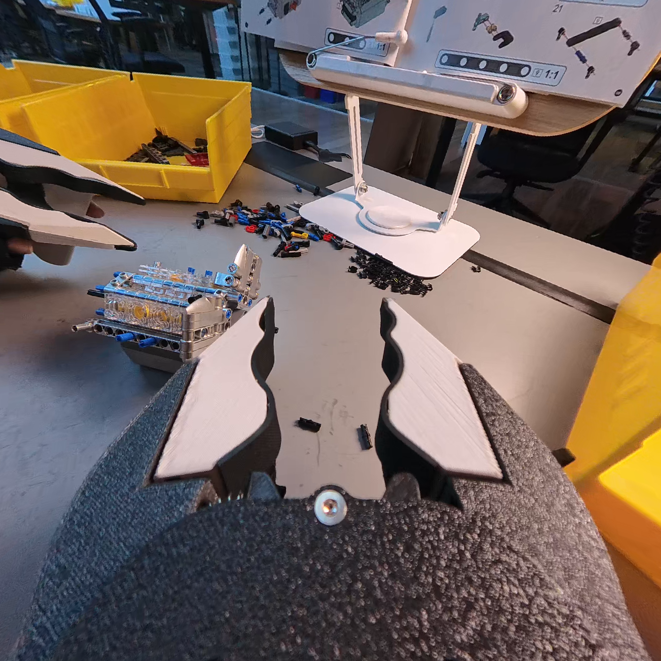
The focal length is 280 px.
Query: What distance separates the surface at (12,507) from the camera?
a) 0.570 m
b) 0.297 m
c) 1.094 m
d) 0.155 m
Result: d)
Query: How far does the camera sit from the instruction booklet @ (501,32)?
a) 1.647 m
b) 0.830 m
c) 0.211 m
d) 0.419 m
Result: c)
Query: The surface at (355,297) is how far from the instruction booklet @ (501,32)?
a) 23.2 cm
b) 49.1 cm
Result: a)
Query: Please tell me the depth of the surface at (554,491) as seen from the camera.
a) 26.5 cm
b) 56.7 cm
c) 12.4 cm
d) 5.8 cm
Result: d)
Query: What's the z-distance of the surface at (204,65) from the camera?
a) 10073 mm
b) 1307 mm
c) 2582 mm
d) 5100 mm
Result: c)
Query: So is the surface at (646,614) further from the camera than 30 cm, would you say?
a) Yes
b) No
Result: b)
